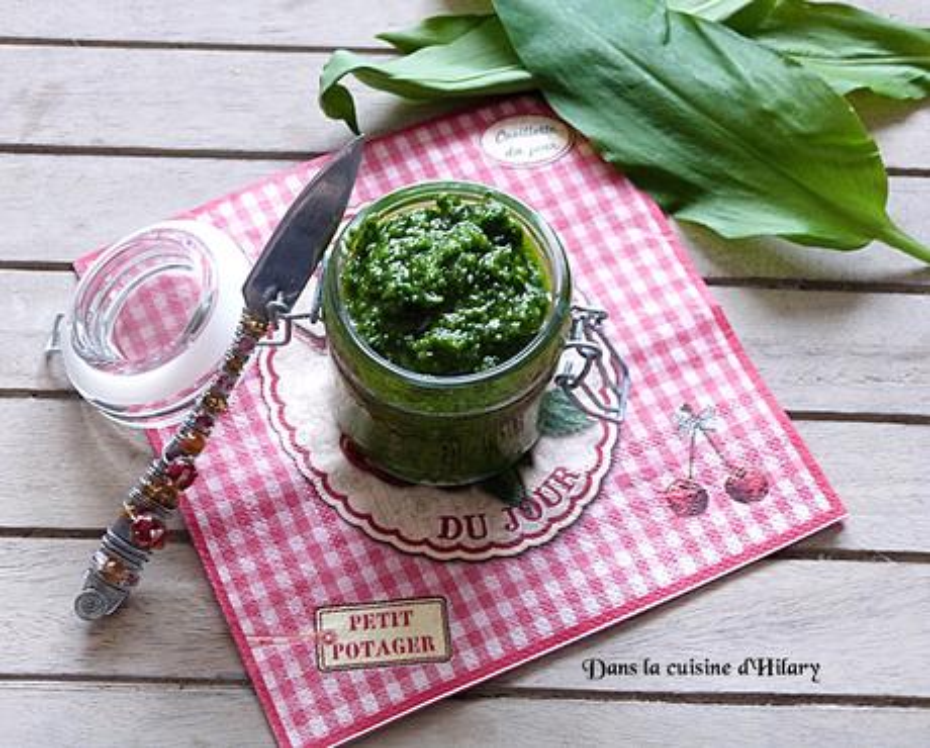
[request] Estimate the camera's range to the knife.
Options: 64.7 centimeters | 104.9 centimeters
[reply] 64.7 centimeters
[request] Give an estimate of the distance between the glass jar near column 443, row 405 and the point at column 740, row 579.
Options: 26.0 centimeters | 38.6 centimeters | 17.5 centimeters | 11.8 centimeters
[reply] 11.8 centimeters
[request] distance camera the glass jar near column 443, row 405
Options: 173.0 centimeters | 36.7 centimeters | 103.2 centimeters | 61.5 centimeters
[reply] 61.5 centimeters
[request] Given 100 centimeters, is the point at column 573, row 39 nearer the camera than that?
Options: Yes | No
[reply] Yes
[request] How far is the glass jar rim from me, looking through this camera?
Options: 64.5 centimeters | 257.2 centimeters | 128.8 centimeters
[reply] 64.5 centimeters
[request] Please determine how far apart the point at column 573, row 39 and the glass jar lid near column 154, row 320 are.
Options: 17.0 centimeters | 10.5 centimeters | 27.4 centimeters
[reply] 17.0 centimeters
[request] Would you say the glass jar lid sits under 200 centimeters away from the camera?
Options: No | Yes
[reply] Yes
